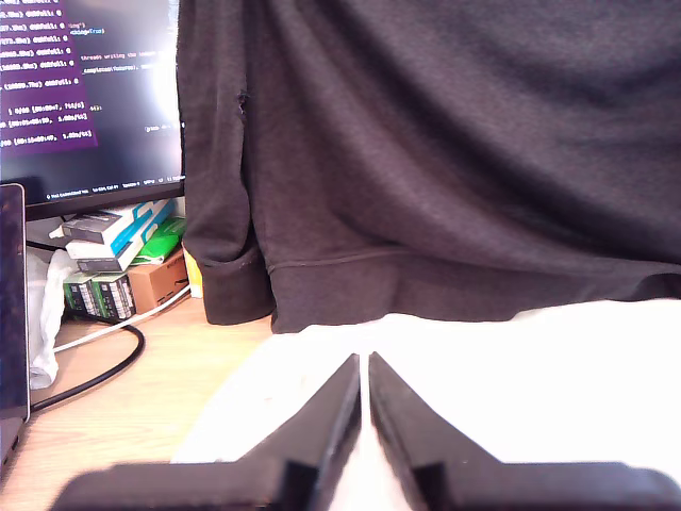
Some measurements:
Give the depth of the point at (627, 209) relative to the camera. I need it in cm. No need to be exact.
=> 44 centimeters.
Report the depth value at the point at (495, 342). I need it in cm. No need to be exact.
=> 43 centimeters.
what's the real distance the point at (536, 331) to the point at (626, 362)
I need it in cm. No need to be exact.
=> 7 centimeters.
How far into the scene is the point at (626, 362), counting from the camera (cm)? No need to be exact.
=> 39 centimeters.
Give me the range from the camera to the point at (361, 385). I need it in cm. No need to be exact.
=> 11 centimeters.
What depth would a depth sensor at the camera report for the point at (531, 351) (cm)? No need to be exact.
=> 41 centimeters.
